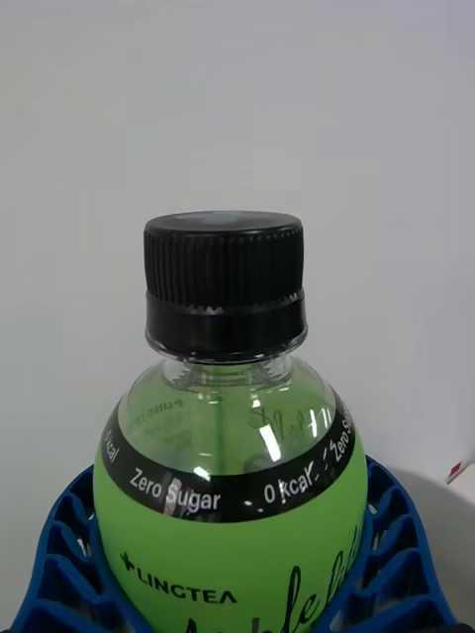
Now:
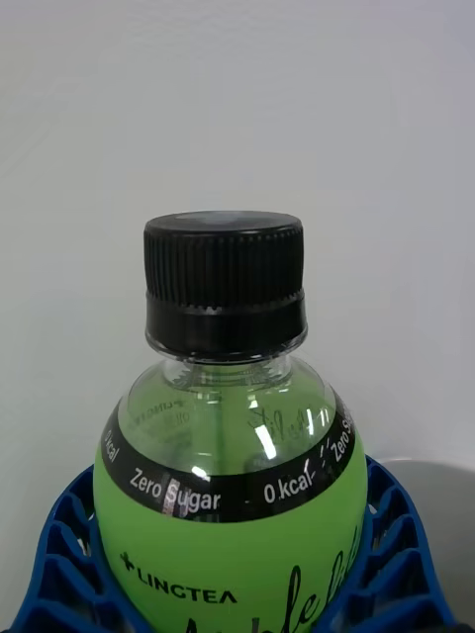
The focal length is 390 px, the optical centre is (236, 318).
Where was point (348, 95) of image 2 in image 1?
[326, 150]
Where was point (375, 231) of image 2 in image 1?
[345, 266]
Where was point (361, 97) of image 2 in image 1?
[337, 152]
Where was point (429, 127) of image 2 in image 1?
[396, 177]
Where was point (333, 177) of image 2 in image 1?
[310, 220]
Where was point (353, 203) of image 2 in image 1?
[326, 242]
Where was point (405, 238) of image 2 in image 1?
[371, 271]
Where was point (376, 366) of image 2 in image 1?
[342, 379]
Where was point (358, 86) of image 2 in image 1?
[335, 143]
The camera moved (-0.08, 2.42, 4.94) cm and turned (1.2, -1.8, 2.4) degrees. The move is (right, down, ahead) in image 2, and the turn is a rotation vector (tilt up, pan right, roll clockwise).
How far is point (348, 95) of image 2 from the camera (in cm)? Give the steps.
Same point in image 1: (326, 150)
Lens distortion: small
With the camera's turn undone = (326, 150) rotated by (-1.2, 1.8, -2.4) degrees = (331, 155)
Parallax in y = 155 − 95 = 60 px
Pixels from centre = 155 − 318 = -163 px
Depth = (focal length × move down − pixels from centre × move ahead) ÷ parallax = (390 × 2.42 − (-163) × 4.94) ÷ 60 = (943.8 − (-805.22)) ÷ 60 = 1749.02 ÷ 60 = 29.2 cm
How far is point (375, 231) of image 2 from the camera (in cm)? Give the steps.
Same point in image 1: (345, 266)
Lens distortion: small
With the camera's turn undone = (345, 266) rotated by (-1.2, 1.8, -2.4) degrees = (356, 269)
Parallax in y = 269 − 231 = 38 px
Pixels from centre = 269 − 318 = -49 px
Depth = (focal length × move down − pixels from centre × move ahead) ÷ parallax = (390 × 2.42 − (-49) × 4.94) ÷ 38 = (943.8 − (-242.06)) ÷ 38 = 1185.86 ÷ 38 = 31.2 cm
